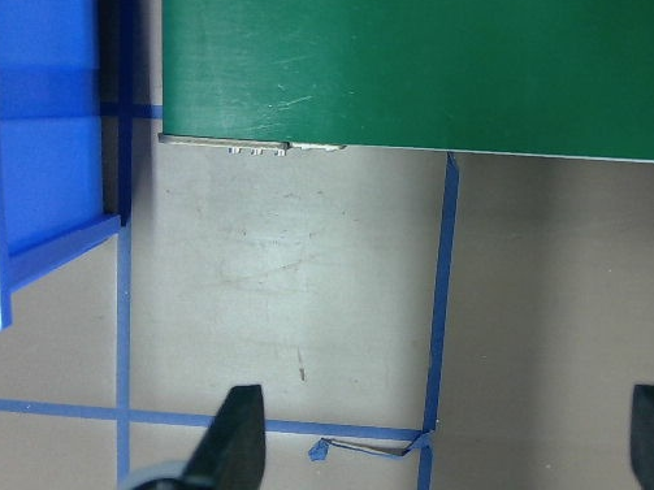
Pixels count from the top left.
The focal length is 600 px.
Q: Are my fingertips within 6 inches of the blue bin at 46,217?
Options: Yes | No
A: No
